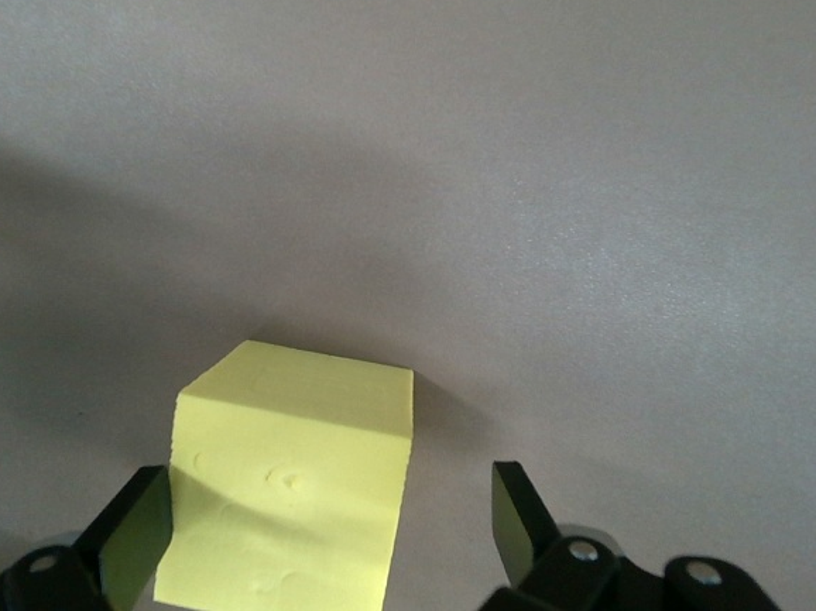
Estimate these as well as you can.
Could you estimate how far the loose yellow block at <292, 486> is from the fingertips of the gripper, in centimetres?
Around 2.7 centimeters

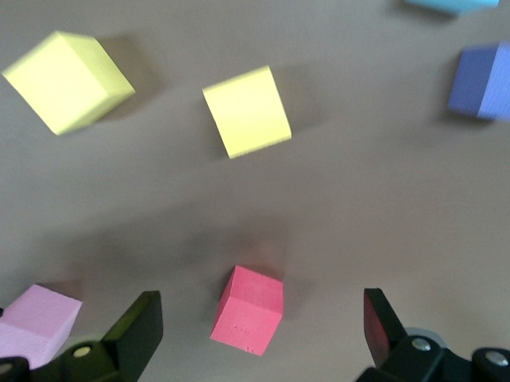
Could you estimate how far the red block is from the fingertips of the gripper, in centimetres?
Around 21.0 centimeters

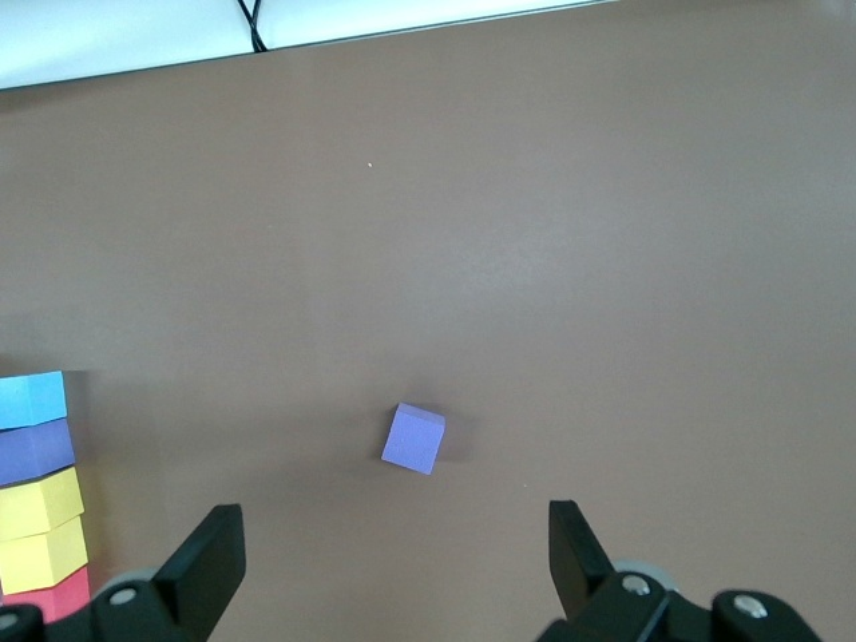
Could you estimate how far the purple cube is from the fingertips of the gripper, in centimetres?
Around 44.1 centimeters

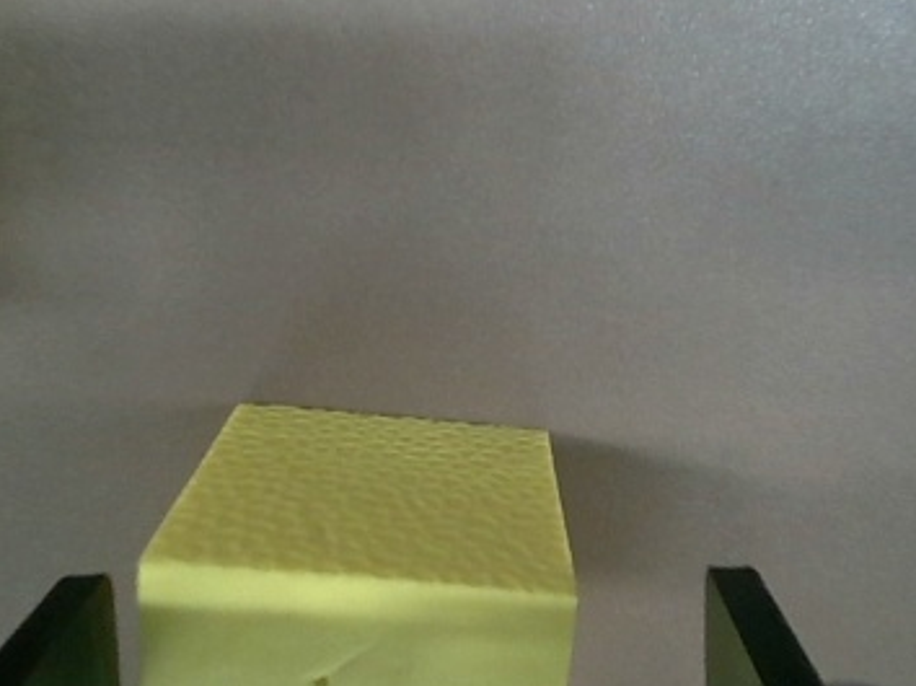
Could you estimate how far the yellow block at <360, 645> is from the fingertips of the gripper, in centimetres?
Around 3.7 centimeters

